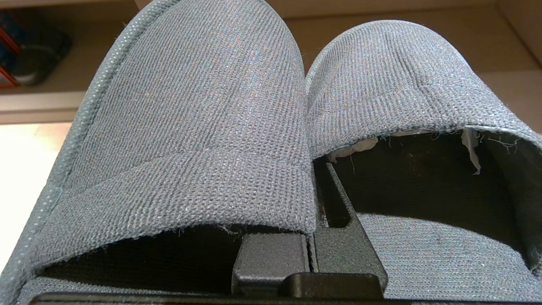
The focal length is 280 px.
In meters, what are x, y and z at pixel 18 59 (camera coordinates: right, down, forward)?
(-0.887, -0.322, 0.952)

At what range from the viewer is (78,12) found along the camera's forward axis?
112.5cm

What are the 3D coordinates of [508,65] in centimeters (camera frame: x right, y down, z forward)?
(80.6, -29.9, 94.3)

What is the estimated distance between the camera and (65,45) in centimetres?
105.6

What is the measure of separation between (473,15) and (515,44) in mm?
206

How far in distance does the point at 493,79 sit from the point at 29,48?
63.10 inches

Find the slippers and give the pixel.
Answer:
(190, 127)

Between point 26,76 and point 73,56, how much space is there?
173mm

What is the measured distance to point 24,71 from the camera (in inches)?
36.93

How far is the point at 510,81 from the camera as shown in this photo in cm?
90.6

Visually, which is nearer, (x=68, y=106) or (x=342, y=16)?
(x=68, y=106)

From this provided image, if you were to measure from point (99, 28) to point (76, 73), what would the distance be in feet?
0.827

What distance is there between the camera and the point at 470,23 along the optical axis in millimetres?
1074

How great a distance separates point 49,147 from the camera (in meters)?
0.922

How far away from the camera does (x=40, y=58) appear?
0.967 m

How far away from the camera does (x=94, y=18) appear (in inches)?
45.17

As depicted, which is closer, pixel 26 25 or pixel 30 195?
pixel 30 195
